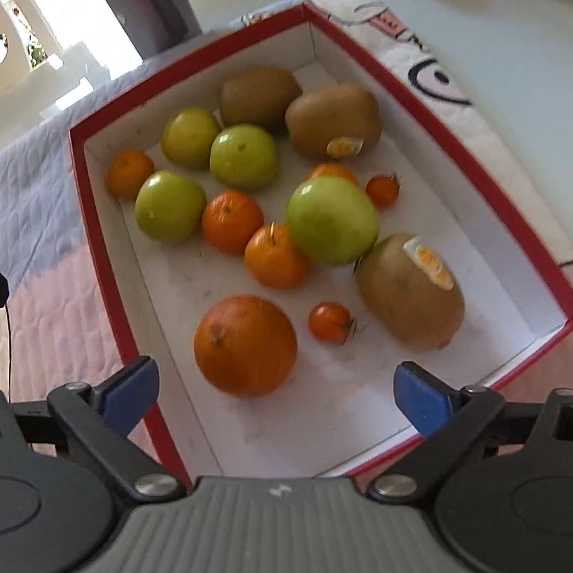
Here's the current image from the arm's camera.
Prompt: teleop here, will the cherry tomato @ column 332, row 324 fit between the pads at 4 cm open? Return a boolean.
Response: true

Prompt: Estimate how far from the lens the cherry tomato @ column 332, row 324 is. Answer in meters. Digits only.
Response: 0.232

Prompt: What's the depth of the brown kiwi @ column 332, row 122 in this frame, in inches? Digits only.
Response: 10.0

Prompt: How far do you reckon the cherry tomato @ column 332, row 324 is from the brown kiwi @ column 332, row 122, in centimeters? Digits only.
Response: 13.0

